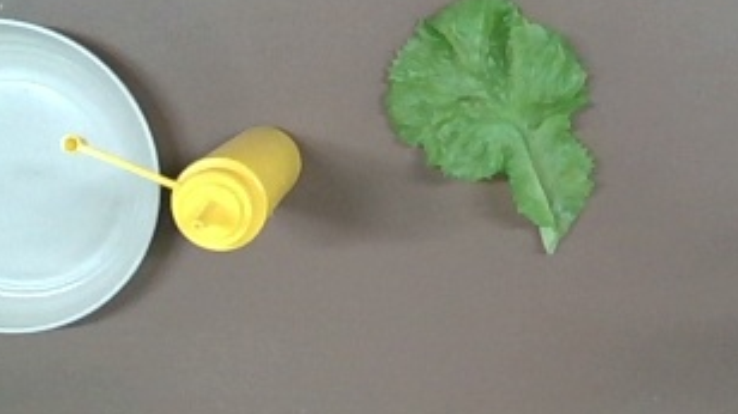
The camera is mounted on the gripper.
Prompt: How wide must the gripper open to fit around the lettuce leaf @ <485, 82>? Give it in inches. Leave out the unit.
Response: 5.6

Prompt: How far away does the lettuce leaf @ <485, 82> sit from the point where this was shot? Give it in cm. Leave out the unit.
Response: 57.4

